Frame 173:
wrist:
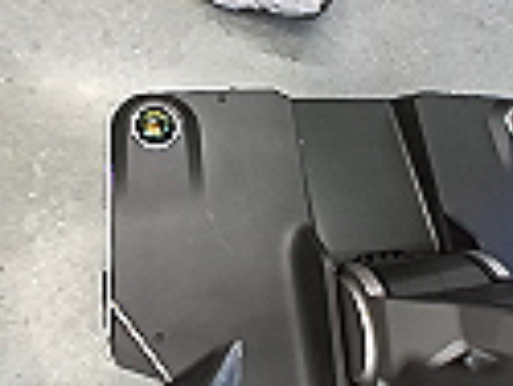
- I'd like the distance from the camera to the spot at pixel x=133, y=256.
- 16.5 inches
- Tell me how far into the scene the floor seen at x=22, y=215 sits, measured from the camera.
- 27.2 inches
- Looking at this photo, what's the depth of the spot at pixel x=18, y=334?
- 26.2 inches
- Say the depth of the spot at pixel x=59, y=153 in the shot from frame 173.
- 28.1 inches
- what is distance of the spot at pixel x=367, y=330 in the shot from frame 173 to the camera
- 13.6 inches
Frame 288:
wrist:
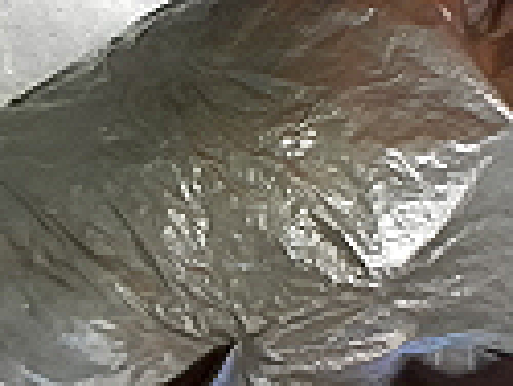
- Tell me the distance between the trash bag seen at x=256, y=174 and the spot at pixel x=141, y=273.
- 1.9 inches
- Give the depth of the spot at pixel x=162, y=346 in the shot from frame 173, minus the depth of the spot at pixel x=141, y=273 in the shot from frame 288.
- 10.7 inches
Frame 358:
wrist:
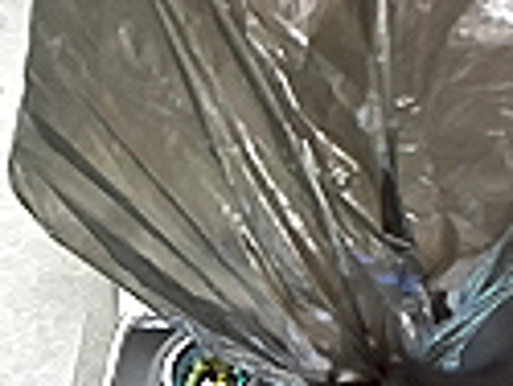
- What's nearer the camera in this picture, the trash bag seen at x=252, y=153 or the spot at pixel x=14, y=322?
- The trash bag seen at x=252, y=153
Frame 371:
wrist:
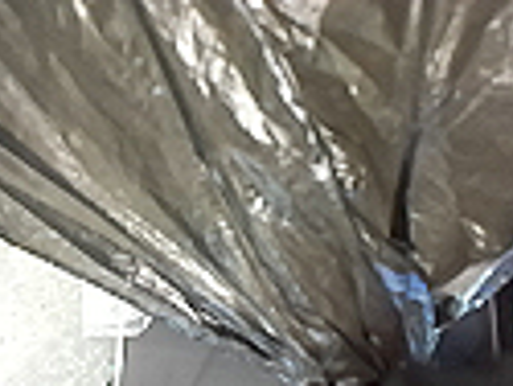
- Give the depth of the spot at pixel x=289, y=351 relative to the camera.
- 5.3 inches
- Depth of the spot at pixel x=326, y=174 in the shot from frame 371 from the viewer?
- 4.9 inches
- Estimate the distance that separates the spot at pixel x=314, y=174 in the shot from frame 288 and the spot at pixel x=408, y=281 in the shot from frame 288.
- 2.1 inches
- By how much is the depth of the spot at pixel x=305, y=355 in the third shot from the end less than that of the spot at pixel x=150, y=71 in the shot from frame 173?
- 25.0 inches
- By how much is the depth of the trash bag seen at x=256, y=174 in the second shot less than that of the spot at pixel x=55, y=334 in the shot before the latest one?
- 14.8 inches
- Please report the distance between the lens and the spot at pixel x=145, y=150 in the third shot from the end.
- 5.4 inches
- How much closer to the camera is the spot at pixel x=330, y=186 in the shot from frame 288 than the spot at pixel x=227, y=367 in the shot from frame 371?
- 8.5 inches
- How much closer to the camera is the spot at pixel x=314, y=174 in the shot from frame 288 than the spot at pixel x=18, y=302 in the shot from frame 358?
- 14.4 inches
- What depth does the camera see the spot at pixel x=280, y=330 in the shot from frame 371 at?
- 5.3 inches
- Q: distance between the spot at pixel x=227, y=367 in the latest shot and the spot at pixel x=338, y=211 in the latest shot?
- 10.2 inches
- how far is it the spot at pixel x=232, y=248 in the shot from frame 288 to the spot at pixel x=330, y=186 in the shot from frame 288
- 1.6 inches
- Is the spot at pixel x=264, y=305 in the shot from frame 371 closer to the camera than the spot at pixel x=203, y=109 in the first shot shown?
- Yes
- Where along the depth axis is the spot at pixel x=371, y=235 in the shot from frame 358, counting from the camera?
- 4.7 inches
